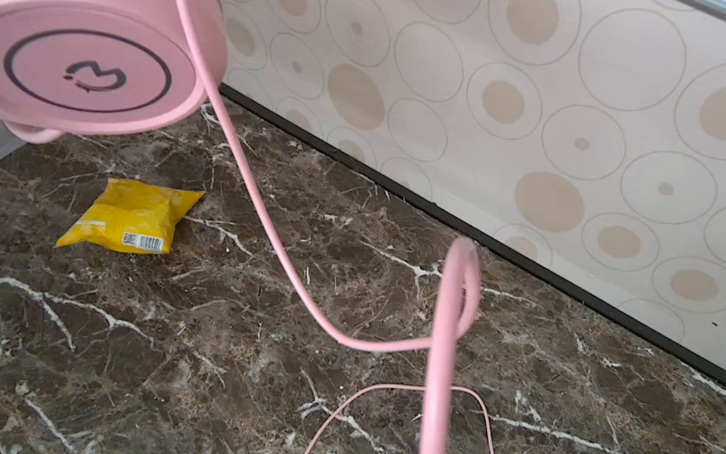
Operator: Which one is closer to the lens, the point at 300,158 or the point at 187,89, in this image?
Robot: The point at 187,89.
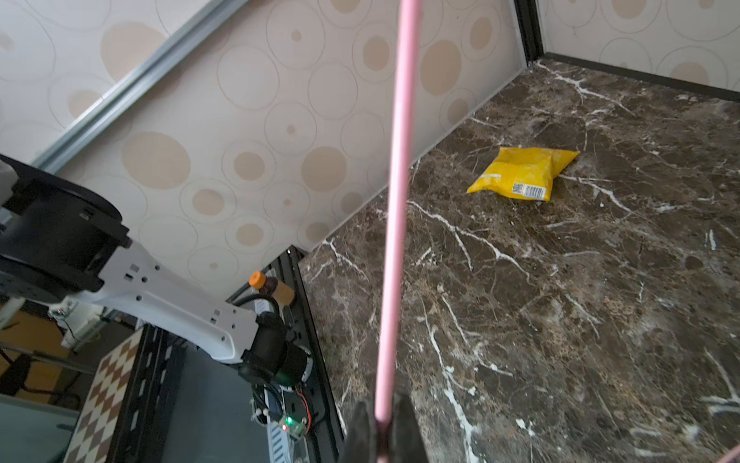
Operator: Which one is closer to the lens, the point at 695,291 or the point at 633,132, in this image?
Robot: The point at 695,291.
